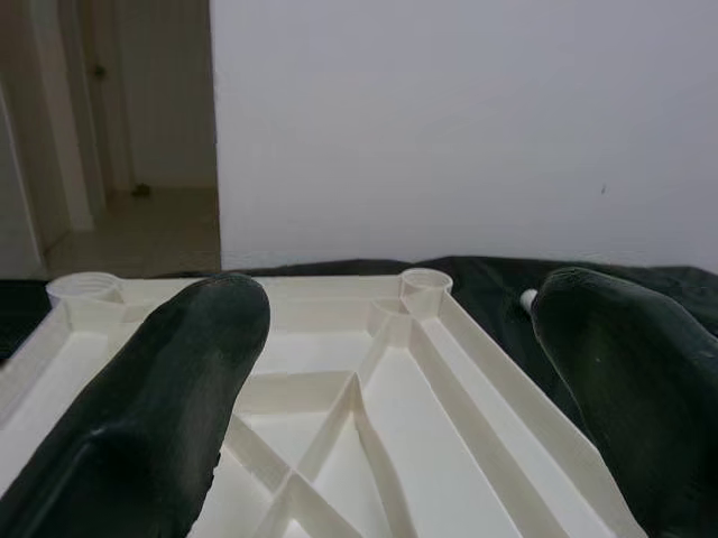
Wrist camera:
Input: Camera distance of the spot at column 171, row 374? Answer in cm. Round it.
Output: I'd say 6 centimeters.
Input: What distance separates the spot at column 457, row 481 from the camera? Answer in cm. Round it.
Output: Depth: 26 centimeters.
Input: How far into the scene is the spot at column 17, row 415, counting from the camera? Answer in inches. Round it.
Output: 11 inches.
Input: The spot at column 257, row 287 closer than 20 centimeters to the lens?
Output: yes
